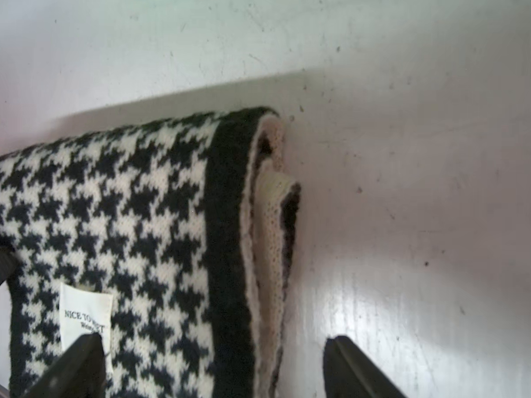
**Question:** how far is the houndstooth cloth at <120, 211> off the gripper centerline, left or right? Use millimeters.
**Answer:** Roughly 51 mm to the left for the houndstooth cloth at <120, 211>.

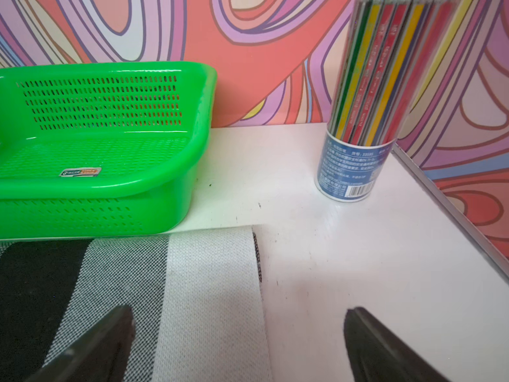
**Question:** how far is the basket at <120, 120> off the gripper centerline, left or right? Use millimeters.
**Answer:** Roughly 210 mm to the left for the basket at <120, 120>.

